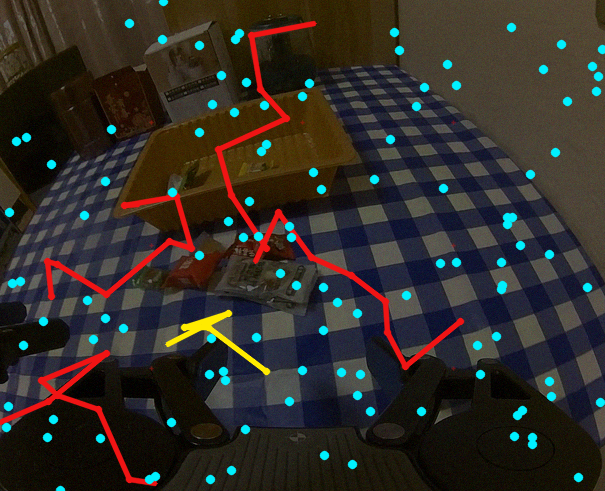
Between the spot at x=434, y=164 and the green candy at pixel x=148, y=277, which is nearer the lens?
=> The green candy at pixel x=148, y=277
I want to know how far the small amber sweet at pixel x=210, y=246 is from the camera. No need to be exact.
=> 13 inches
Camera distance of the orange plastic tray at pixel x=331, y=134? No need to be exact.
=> 13 inches
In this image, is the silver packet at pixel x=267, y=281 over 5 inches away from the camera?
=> Yes
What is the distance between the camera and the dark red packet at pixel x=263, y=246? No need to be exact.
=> 12 inches
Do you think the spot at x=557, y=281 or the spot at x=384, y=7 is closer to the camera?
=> The spot at x=557, y=281
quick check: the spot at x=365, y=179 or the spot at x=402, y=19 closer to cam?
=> The spot at x=365, y=179
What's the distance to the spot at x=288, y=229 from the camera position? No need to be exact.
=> 13 inches
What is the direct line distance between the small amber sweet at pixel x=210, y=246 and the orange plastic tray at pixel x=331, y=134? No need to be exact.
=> 7 inches
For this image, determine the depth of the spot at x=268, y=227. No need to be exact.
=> 13 inches
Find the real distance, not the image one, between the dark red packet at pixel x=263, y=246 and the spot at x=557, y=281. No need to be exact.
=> 12 inches
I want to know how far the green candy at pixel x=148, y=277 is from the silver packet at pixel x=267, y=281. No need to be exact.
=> 6 inches
